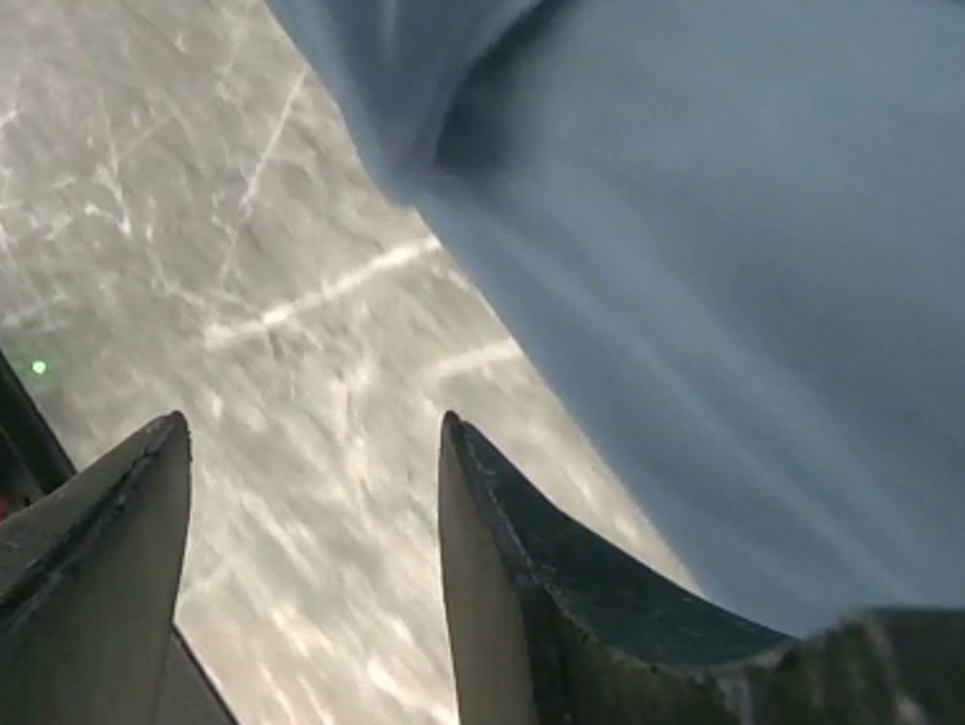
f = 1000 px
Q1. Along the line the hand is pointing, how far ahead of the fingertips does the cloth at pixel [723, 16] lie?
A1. Roughly 69 millimetres ahead of the tips.

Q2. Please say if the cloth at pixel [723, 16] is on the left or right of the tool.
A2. That's right.

